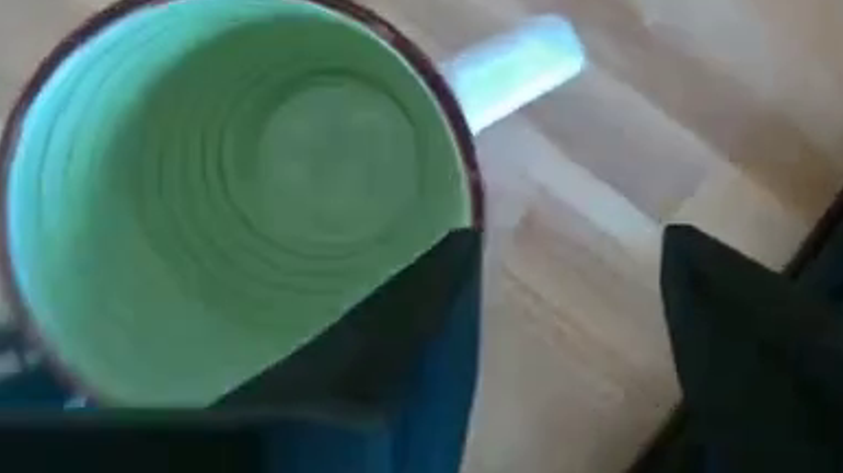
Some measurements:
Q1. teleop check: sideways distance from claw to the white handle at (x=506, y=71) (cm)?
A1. Left: 1.4 cm.

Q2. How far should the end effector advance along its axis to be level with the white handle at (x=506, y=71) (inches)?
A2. 4.4 in.

